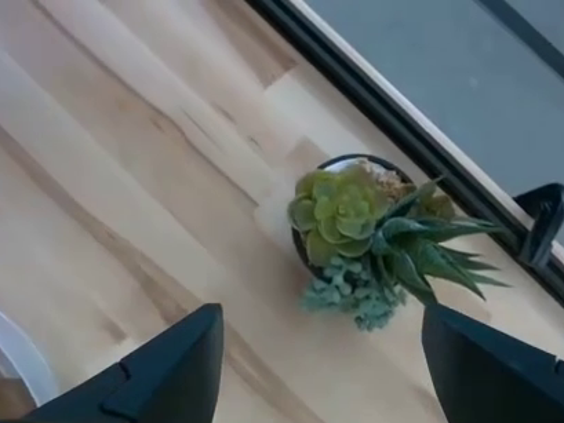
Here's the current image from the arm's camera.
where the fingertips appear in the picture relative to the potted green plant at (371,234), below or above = below
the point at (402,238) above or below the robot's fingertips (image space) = above
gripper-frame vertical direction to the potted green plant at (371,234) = down
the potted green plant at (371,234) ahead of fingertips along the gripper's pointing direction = 18.9cm
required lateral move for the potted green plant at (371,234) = right
